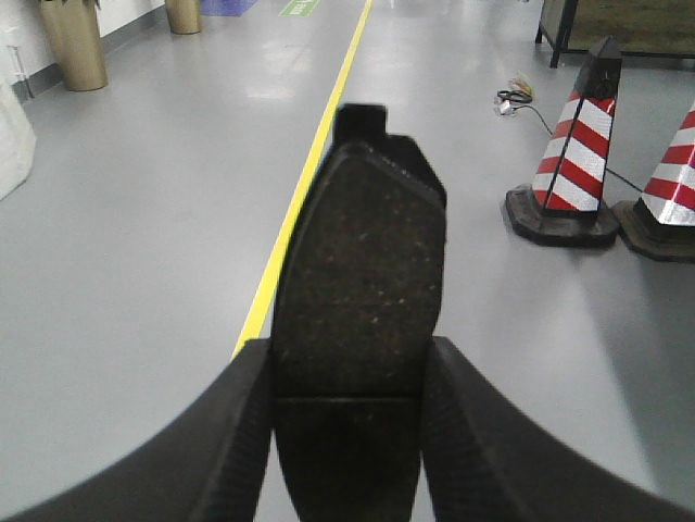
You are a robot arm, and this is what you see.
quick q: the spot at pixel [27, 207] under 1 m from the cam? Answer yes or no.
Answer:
No.
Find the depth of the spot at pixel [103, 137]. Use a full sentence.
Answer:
The depth at the spot at pixel [103, 137] is 2.64 m.
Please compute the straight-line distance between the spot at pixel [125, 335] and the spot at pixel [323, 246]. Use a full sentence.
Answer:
The direct distance between the spot at pixel [125, 335] and the spot at pixel [323, 246] works out to 1.57 m.
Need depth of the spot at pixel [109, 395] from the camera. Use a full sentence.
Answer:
From the lens, the spot at pixel [109, 395] is about 1.36 m away.
